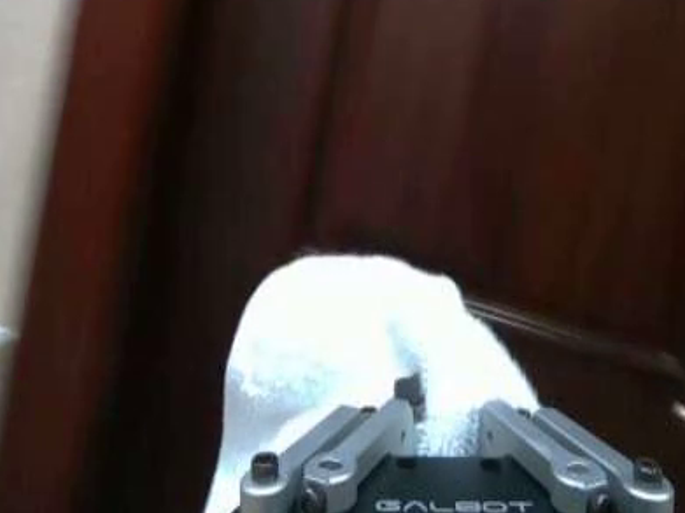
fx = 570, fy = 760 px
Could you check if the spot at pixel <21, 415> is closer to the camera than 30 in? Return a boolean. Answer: True
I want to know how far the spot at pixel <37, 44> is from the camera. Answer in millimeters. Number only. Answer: 546
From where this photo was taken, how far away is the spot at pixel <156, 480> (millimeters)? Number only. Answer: 592
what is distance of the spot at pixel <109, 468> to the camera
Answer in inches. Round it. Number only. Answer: 22
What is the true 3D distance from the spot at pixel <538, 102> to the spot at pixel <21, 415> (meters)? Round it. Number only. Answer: 0.54
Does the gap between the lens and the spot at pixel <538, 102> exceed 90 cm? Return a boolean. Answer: False
